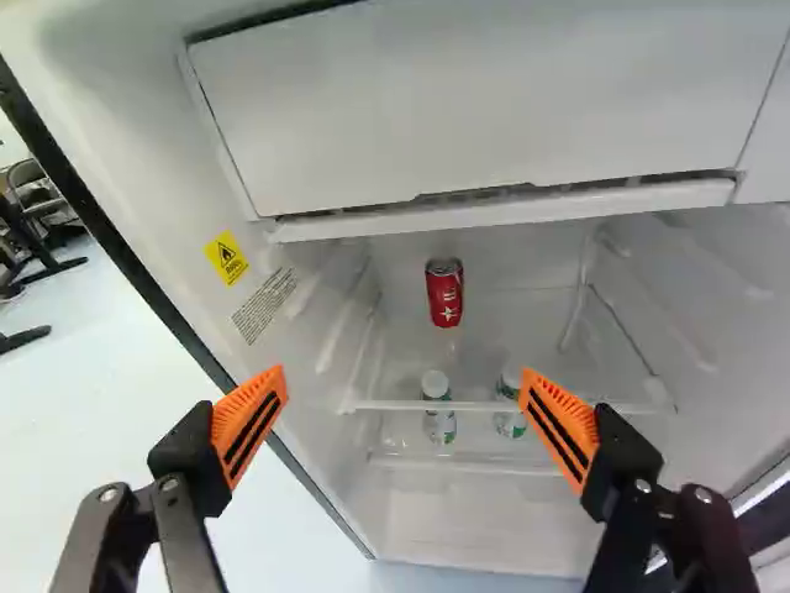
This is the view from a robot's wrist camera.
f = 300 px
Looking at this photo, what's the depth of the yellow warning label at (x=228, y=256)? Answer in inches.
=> 8.6 inches.
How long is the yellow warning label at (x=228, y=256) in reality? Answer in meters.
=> 0.032 meters.
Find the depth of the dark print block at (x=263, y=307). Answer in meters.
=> 0.254 meters.
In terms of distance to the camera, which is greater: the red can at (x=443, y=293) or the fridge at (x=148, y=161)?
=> The red can.
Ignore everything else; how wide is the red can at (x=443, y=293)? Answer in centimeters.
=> 5.2 centimeters.
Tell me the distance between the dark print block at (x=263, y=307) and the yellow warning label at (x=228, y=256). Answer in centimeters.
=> 5.3 centimeters.
